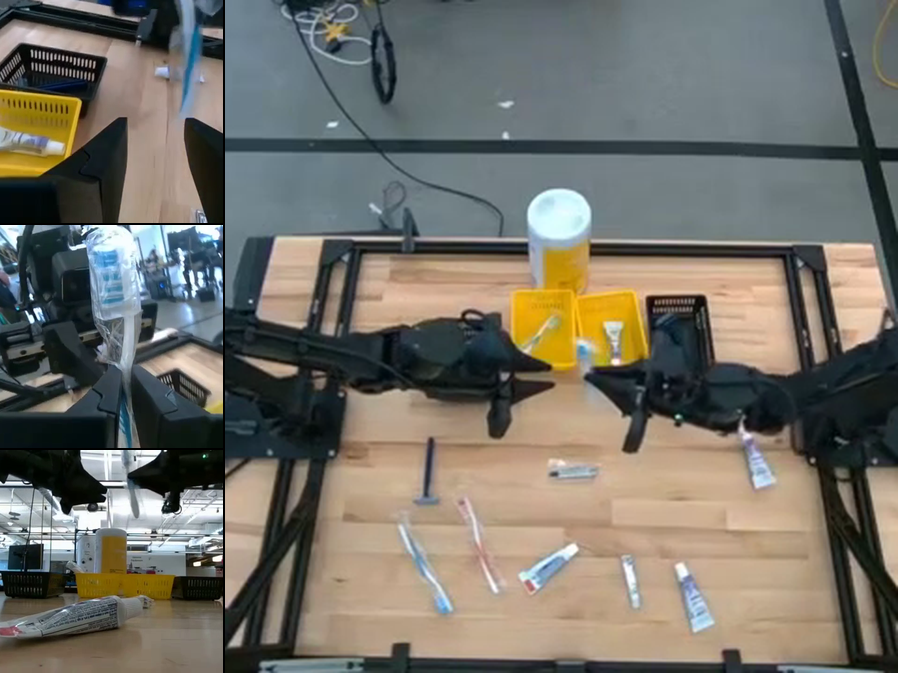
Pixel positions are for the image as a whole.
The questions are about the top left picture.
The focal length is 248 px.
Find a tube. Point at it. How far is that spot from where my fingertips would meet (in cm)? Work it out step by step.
Where the fingertips would meet: at (157, 130), depth: about 11.0 cm
Tube: at (23, 142), depth: about 30.7 cm
Ahead = object depth - fingertip depth = 30.7 - 11.0 = 19.7 cm
Right of the fingertips: about -14.9 cm
Down from the fingertips: about 4.9 cm
Distance = sqrt(ahead^2 + right^2 + down^2) = sqrt(19.7^2 + (-14.9)^2 + 4.9^2) = 25.2 cm
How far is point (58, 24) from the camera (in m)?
0.597
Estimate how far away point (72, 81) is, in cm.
43.3
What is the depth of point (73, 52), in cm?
42.8
